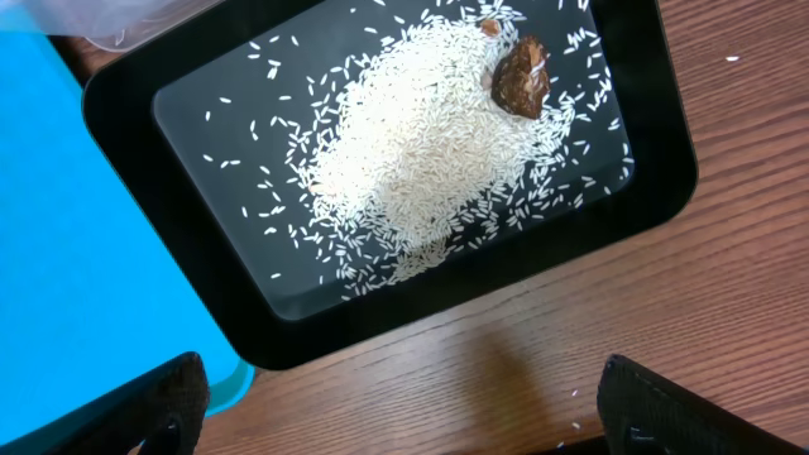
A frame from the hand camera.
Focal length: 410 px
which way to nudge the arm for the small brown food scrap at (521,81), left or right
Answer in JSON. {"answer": "right"}
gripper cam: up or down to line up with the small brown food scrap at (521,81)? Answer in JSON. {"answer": "up"}
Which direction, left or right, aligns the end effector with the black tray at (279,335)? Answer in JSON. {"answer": "left"}
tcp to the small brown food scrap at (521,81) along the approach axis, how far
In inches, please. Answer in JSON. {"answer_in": 5.7}
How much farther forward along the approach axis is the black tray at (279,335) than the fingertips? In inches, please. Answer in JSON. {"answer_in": 5.6}
